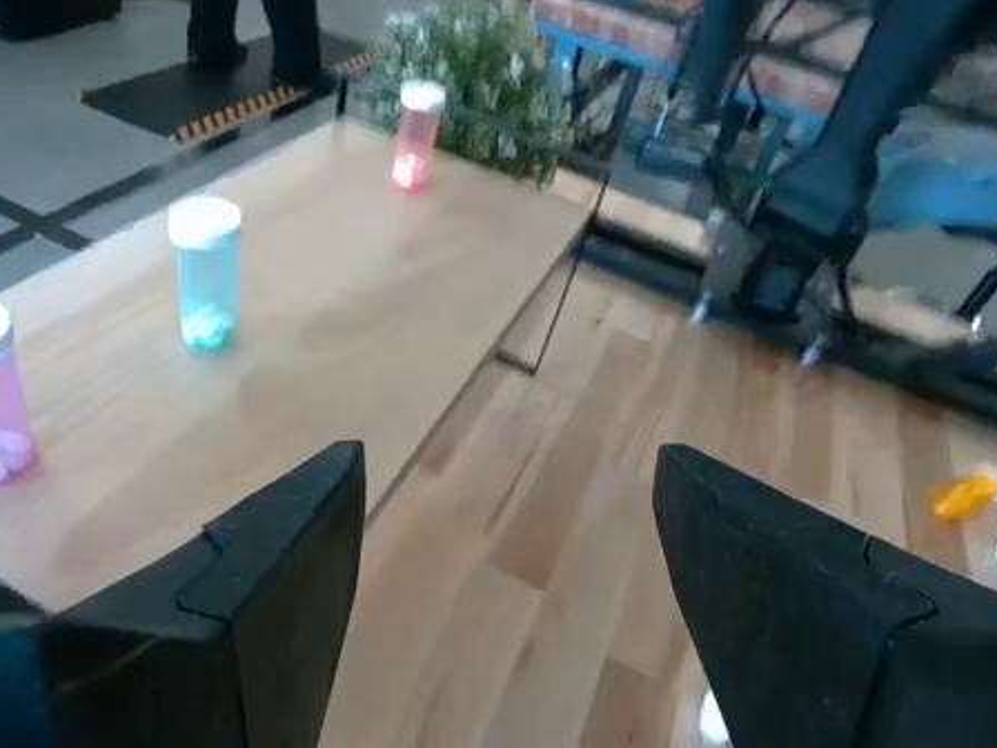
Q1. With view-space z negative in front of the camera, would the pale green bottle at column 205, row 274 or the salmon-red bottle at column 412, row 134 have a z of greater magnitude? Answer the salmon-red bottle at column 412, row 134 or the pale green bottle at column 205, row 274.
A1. the salmon-red bottle

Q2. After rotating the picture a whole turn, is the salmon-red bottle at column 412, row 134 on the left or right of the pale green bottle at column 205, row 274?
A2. right

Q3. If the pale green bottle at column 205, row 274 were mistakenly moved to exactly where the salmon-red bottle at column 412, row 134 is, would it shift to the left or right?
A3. right

